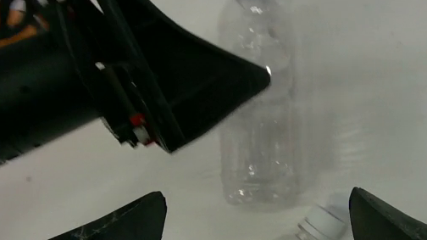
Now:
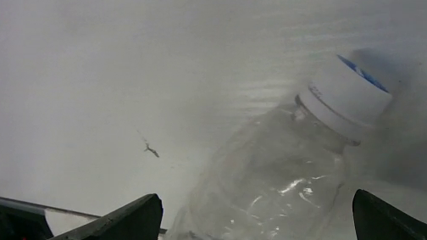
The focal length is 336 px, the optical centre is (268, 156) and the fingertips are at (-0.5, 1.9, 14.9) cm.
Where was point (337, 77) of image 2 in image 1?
[319, 215]
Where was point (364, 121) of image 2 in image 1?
[333, 236]
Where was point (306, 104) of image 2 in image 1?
[305, 228]
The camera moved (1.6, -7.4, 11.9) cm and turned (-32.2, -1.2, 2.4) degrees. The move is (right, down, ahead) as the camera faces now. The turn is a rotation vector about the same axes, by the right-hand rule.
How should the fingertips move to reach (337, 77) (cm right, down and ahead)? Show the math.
Match in image 1: (319, 215)
Lens distortion: small
With the camera's turn undone = (319, 215) rotated by (32.2, 1.2, -2.4) degrees = (328, 16)
Disparity in y = 16 - 77 = -61 px
Pixels from centre = 16 - 156 = -140 px
Depth = (focal length * move down - pixels from centre * move ahead) / disparity = (336 * (-7.4) - (-140) * 11.9) / (-61) = (-2486.4 - (-1666)) / (-61) = -820.4 / (-61) = 13.4 cm
Right of the camera = (x - centre x) * depth / focal length = (337 - 268) * 13.4 / 336 = 2.8 cm
Down from the camera = (y - centre y) * depth / focal length = (77 - 156) * 13.4 / 336 = -3.2 cm
From the fingertips = (right, down, depth) - fingertips = (2.8, -3.2, 13.4) - (-0.5, 1.9, 14.9) = (3.3, -5.1, -1.5) cm
Between the fingers? no
